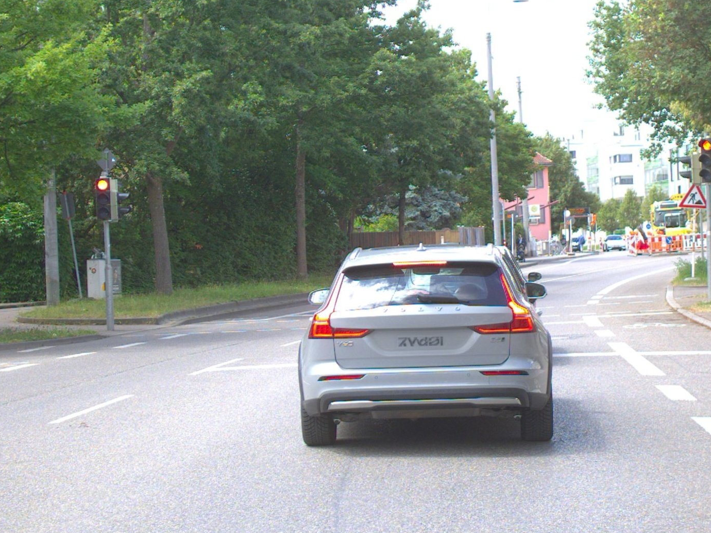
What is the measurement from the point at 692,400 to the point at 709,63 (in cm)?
1451

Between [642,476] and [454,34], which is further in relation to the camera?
[454,34]

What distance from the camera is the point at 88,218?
171 ft

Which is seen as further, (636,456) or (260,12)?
(260,12)

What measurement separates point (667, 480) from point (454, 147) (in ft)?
180

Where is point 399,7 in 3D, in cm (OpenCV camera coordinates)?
(142, -827, 5682)

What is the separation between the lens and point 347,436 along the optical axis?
1313 cm

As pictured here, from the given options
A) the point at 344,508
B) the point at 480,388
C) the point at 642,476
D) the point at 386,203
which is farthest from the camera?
the point at 386,203

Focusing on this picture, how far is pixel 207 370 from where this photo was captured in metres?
23.3

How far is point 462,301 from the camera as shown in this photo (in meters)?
14.0

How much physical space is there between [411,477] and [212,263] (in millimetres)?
47447

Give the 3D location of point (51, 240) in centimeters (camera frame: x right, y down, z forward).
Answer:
(-884, -74, 5122)

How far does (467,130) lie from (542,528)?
47.4 m

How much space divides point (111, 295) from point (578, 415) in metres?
32.7

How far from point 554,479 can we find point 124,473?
301 cm

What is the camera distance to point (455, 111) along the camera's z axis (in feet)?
184

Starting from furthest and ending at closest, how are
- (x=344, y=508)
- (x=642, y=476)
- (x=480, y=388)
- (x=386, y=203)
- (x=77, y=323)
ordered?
1. (x=386, y=203)
2. (x=77, y=323)
3. (x=480, y=388)
4. (x=642, y=476)
5. (x=344, y=508)

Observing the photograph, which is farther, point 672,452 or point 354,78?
point 354,78

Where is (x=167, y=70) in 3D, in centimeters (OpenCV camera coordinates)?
(-457, -473, 4291)

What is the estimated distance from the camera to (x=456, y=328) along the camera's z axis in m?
12.2

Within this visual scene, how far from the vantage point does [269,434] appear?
14521mm

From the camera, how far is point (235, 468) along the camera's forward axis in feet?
40.5

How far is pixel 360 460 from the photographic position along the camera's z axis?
1248cm
